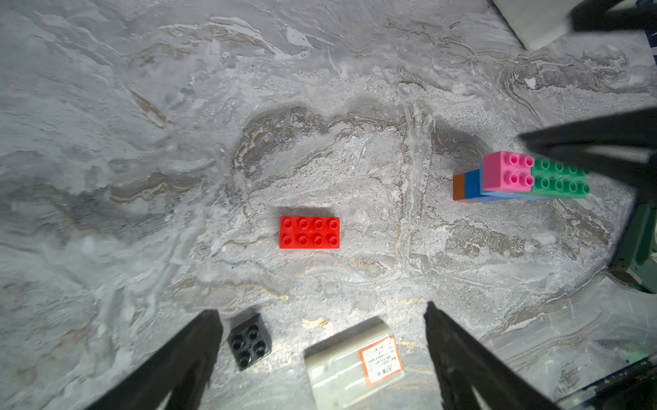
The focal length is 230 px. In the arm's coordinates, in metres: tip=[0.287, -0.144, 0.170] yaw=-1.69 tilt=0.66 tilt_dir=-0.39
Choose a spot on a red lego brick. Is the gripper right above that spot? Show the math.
Red lego brick: pixel (306, 232)
Spot straight below the gripper: (294, 267)
Error right in the image ≈ 0.010 m
Error up in the image ≈ 0.035 m
Image right, in the arm's axes = (cos(yaw), sin(yaw)) = (cos(-1.69), sin(-1.69)) = (-0.119, -0.993)
Image up, in the arm's axes = (-sin(yaw), cos(yaw)) = (0.993, -0.119)
Move = error right × image right + error up × image up = 0.010 × (-0.119, -0.993) + 0.035 × (0.993, -0.119) = (0.034, -0.014) m
New position = tip + move = (0.287, -0.144) + (0.034, -0.014) = (0.321, -0.158) m
Length of the move = √(0.034² + (-0.014)²) = 0.037 m
Lined up (within 0.02 m)? 0.037 ≥ 0.02, so no
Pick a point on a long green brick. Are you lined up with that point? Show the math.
Long green brick: pixel (559, 180)
Spot straight below the gripper: (294, 267)
Error right in the image ≈ 0.232 m
Error up in the image ≈ 0.079 m
Image right, in the arm's axes = (cos(yaw), sin(yaw)) = (cos(-1.69), sin(-1.69)) = (-0.119, -0.993)
Image up, in the arm's axes = (-sin(yaw), cos(yaw)) = (0.993, -0.119)
Move = error right × image right + error up × image up = 0.232 × (-0.119, -0.993) + 0.079 × (0.993, -0.119) = (0.051, -0.240) m
New position = tip + move = (0.287, -0.144) + (0.051, -0.240) = (0.338, -0.384) m
Length of the move = √(0.051² + (-0.240)²) = 0.245 m
Lined up (within 0.02 m)? 0.245 ≥ 0.02, so no
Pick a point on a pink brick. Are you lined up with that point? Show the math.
Pink brick: pixel (507, 167)
Spot straight below the gripper: (294, 267)
Error right in the image ≈ 0.178 m
Error up in the image ≈ 0.089 m
Image right, in the arm's axes = (cos(yaw), sin(yaw)) = (cos(-1.69), sin(-1.69)) = (-0.119, -0.993)
Image up, in the arm's axes = (-sin(yaw), cos(yaw)) = (0.993, -0.119)
Move = error right × image right + error up × image up = 0.178 × (-0.119, -0.993) + 0.089 × (0.993, -0.119) = (0.067, -0.187) m
New position = tip + move = (0.287, -0.144) + (0.067, -0.187) = (0.354, -0.331) m
Length of the move = √(0.067² + (-0.187)²) = 0.199 m
Lined up (within 0.02 m)? 0.199 ≥ 0.02, so no
